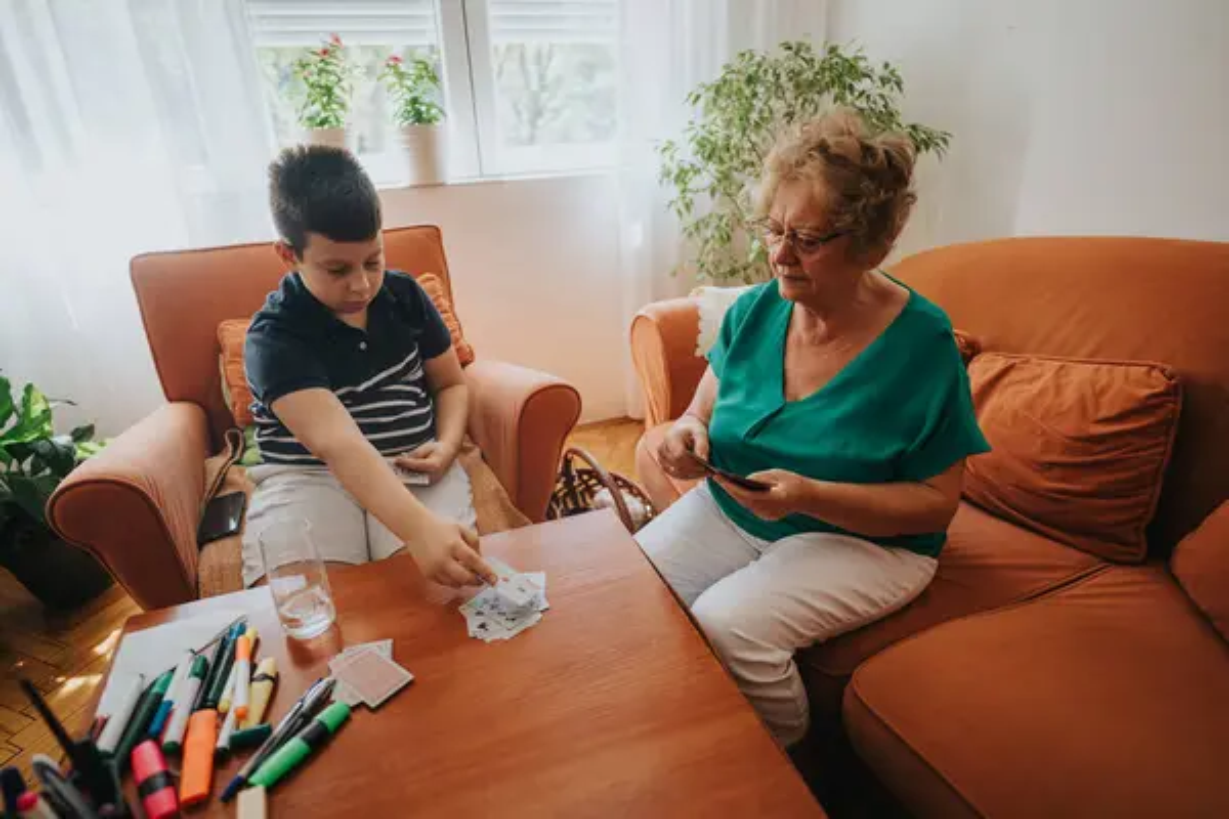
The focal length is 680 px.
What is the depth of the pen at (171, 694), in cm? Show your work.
Opposite edges: (190, 650), (150, 737)
True size across the line of sight ~ 10.9 cm
Size in the image = sqrt((190 - 150)**2 + (737 - 650)**2) = 96 px
Depth = focal length * true size / size in the image = 680 * 10.9 / 96 = 77.2 cm
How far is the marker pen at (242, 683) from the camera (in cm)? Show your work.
Opposite edges: (246, 632), (237, 724)
True size across the line of sight ~ 11.0 cm
Size in the image = sqrt((246 - 237)**2 + (724 - 632)**2) = 92 px
Depth = focal length * true size / size in the image = 680 * 11.0 / 92 = 81.3 cm
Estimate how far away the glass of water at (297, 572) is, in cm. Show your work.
Opposite edges: (282, 525), (314, 640)
True size across the line of sight ~ 16.8 cm
Size in the image = sqrt((314 - 282)**2 + (640 - 525)**2) = 119 px
Depth = focal length * true size / size in the image = 680 * 16.8 / 119 = 96.0 cm
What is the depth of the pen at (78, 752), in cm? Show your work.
Opposite edges: (20, 678), (124, 818)
True size across the line of sight ~ 14.0 cm
Size in the image = sqrt((124 - 20)**2 + (818 - 678)**2) = 174 px
Depth = focal length * true size / size in the image = 680 * 14.0 / 174 = 54.7 cm
